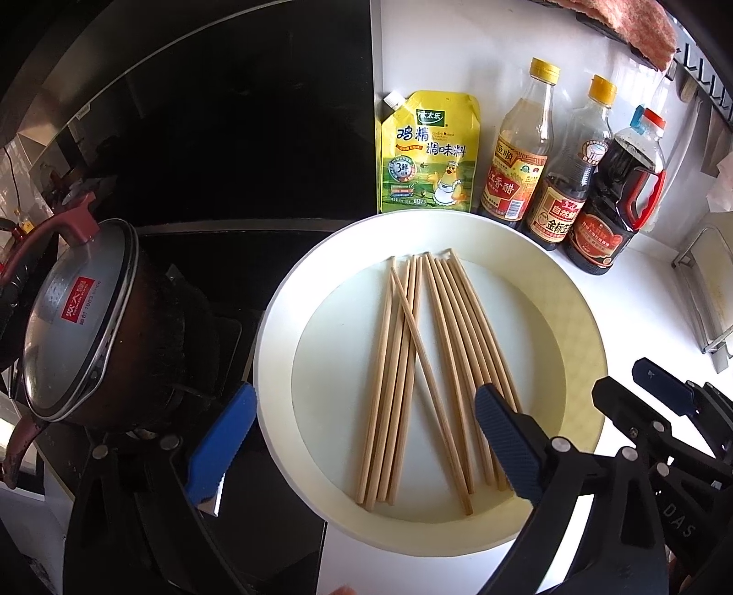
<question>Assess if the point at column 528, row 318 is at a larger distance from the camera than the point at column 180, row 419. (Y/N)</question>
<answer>Y</answer>
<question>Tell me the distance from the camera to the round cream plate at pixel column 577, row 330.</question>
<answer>I'd say 0.211 m.</answer>
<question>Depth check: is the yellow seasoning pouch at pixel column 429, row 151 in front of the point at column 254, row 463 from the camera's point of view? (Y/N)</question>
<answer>N</answer>
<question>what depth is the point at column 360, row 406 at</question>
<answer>0.220 m.</answer>
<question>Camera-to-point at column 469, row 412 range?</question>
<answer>The camera is 0.212 m from the point at column 469, row 412.</answer>
